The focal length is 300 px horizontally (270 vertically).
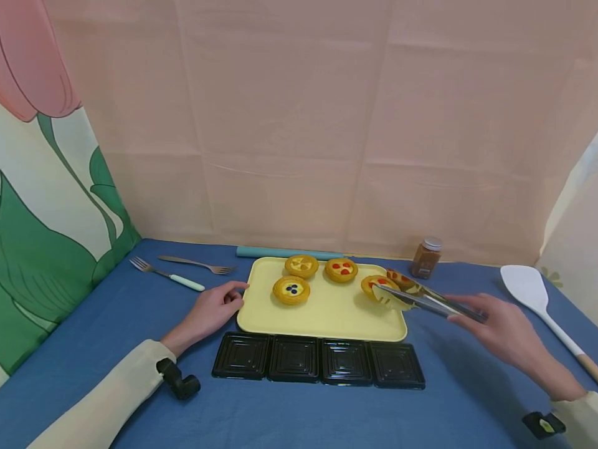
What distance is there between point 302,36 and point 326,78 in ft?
0.253

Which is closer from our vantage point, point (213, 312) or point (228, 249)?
point (213, 312)

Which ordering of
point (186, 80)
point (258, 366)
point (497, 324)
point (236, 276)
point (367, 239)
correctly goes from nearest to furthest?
point (497, 324)
point (258, 366)
point (186, 80)
point (236, 276)
point (367, 239)

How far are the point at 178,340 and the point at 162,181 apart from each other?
0.371 metres

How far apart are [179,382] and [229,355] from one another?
8.4 centimetres

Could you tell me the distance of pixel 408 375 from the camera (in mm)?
464

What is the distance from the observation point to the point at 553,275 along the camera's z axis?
2.303 ft

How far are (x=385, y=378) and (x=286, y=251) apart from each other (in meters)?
0.380

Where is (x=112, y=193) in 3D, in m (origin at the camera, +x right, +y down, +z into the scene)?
(-0.384, -0.071, 0.623)

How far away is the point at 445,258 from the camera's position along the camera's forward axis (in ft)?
2.528

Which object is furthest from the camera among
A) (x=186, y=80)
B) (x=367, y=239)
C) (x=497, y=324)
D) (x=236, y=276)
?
(x=367, y=239)

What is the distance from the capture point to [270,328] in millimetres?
528

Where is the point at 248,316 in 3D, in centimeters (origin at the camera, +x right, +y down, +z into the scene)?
(-9.3, 18.7, 54.6)

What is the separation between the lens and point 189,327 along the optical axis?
458 millimetres

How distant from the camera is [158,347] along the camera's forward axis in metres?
0.421

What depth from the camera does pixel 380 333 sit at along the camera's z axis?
0.529 meters

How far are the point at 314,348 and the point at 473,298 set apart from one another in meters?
0.278

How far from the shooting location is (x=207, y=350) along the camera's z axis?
1.584 ft

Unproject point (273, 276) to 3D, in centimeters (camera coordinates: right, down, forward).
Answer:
(-5.6, 12.7, 64.6)

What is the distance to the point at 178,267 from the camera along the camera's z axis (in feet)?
2.177

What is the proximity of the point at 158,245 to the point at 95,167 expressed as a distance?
0.236m

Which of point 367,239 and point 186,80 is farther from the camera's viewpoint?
point 367,239

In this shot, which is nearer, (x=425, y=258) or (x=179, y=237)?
(x=425, y=258)
